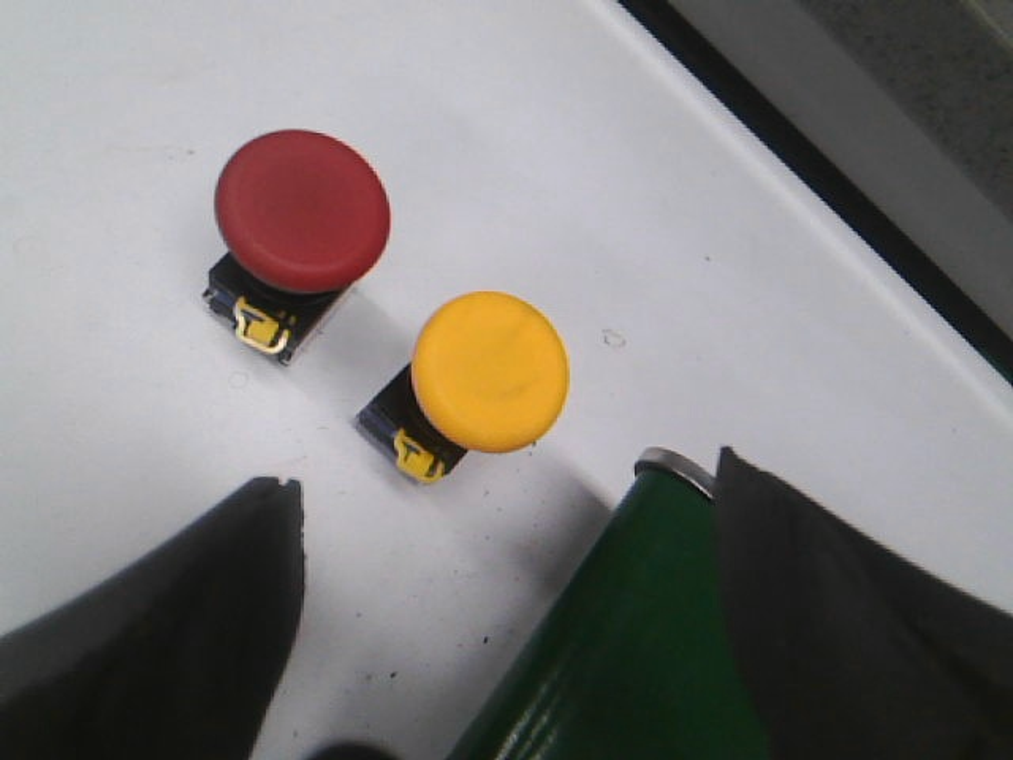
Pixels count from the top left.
To slide the red button at [301, 201] horizontally in the image until it touches the yellow button at [491, 371], which way does the red button at [301, 201] move, right or left?
right
Suppose the gripper picks items starting from the bottom of the frame and working up. Which of the yellow button at [491, 371] or the red button at [301, 201] does it pick first?
the yellow button
After turning the image 90 degrees counterclockwise, is the red button at [301, 201] below or above the yellow button at [491, 371]?
below
